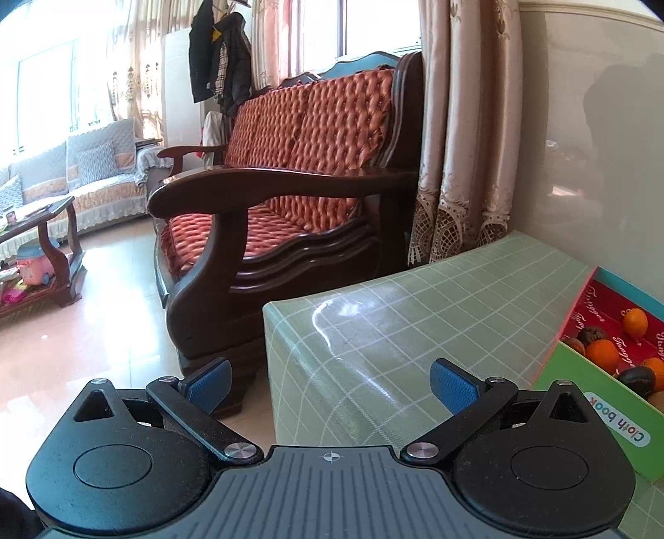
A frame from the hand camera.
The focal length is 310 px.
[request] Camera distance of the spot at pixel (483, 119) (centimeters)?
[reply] 51.0 centimeters
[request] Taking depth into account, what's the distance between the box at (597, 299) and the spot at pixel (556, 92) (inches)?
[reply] 17.3 inches
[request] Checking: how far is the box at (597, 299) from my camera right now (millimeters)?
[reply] 308 millimeters
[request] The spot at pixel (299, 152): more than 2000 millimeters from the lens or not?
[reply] nope
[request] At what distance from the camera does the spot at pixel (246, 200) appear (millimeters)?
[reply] 519 millimeters
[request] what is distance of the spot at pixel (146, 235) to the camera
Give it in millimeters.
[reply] 1812 millimeters
